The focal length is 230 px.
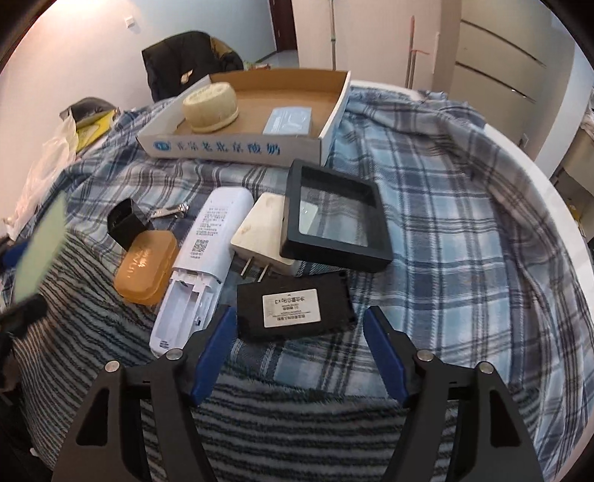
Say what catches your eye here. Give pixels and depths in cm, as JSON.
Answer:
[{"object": "black labelled box", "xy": [295, 304], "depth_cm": 12.4}, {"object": "black frame box", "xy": [336, 223], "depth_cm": 16.9}, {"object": "small grey-blue box", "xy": [287, 122], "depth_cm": 21.8}, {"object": "cardboard tray", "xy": [223, 148], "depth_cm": 20.6}, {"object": "small black cube", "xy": [126, 223], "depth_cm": 14.7}, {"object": "white remote", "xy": [201, 268], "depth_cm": 13.4}]

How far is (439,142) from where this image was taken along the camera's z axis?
0.674 ft

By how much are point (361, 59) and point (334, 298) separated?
163.7cm

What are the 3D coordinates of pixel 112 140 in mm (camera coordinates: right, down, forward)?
(-348, -195, 302)

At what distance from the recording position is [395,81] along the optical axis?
117.8 centimetres

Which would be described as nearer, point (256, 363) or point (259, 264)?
point (256, 363)

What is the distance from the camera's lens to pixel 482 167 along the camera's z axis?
16.7 centimetres

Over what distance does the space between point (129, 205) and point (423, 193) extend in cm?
25.6

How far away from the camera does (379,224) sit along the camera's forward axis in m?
0.15

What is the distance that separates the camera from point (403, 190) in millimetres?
185

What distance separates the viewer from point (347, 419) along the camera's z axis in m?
0.08

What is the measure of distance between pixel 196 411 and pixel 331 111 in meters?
0.32

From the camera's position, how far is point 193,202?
0.20m

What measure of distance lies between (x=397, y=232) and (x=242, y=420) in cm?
15.4

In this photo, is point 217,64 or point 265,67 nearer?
point 217,64

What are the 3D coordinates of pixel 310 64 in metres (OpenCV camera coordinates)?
(0.097, -1.250, 1.274)

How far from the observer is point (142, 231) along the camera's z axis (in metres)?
0.16

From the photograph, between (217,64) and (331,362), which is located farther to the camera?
(217,64)
